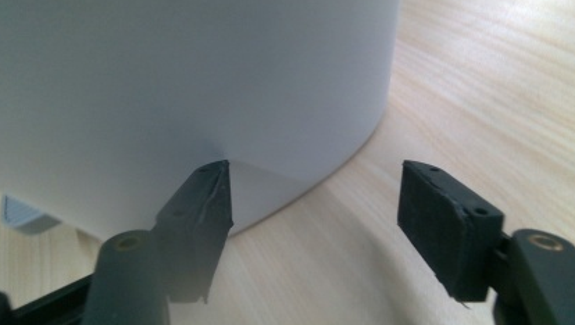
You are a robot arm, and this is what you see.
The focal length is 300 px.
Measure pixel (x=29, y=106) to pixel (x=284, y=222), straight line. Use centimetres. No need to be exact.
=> 11cm
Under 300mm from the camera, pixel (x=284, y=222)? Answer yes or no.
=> Yes
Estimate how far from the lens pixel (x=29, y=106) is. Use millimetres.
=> 80mm
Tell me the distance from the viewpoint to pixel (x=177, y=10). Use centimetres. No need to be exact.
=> 8cm
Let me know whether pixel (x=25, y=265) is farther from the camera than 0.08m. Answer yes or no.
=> Yes
